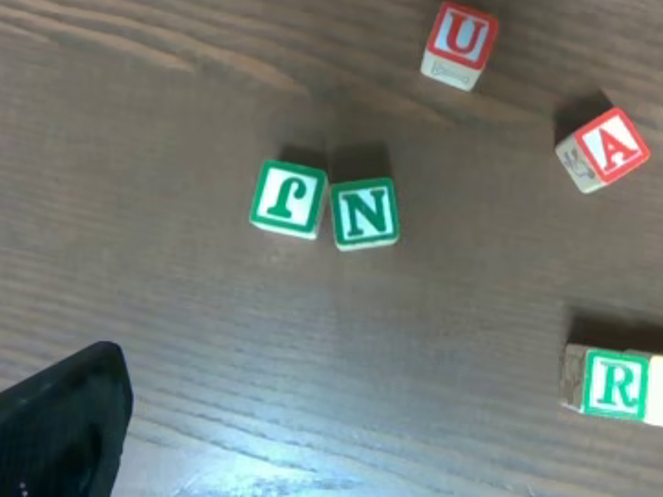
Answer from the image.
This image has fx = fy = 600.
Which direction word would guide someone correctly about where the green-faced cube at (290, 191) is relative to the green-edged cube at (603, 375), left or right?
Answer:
left
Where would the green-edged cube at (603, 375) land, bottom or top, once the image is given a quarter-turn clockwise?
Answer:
bottom
